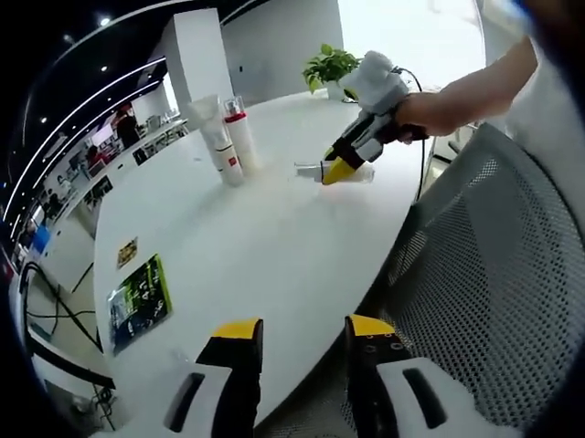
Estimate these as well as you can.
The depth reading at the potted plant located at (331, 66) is 76.3 cm.
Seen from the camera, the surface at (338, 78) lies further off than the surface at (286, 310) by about 62.5 cm.
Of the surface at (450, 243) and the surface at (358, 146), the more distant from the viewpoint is the surface at (358, 146).
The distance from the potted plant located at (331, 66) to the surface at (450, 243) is 109.4 cm.
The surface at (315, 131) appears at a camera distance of 51.7 cm.
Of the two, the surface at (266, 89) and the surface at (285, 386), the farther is the surface at (266, 89).
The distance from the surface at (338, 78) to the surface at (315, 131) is 63.5 cm.
